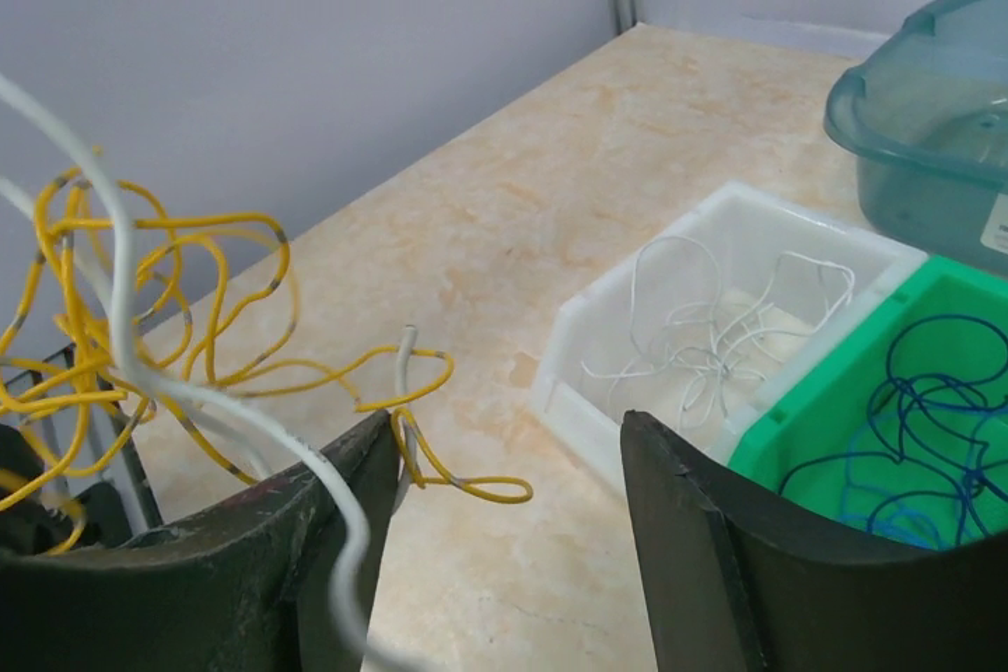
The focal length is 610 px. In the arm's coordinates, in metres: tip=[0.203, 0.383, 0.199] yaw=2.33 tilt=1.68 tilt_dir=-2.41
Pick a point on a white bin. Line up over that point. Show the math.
White bin: pixel (753, 227)
Where the gripper would land: below the picture
Error right in the picture ~ 0.115 m
Error up in the picture ~ 0.213 m
Picture right, in the arm's axes = (cos(yaw), sin(yaw)) = (cos(2.33), sin(2.33)) = (-0.688, 0.725)
Picture up, in the arm's axes = (-sin(yaw), cos(yaw)) = (-0.725, -0.688)
Move = error right * picture right + error up * picture up = 0.115 * (-0.688, 0.725) + 0.213 * (-0.725, -0.688) = (-0.234, -0.063) m
Goal = tip + move = (0.203, 0.383) + (-0.234, -0.063) = (-0.031, 0.320) m
Length of the move = sqrt((-0.234)**2 + (-0.063)**2) = 0.242 m
Already lined up (within 0.02 m)? 0.242 >= 0.02, so no
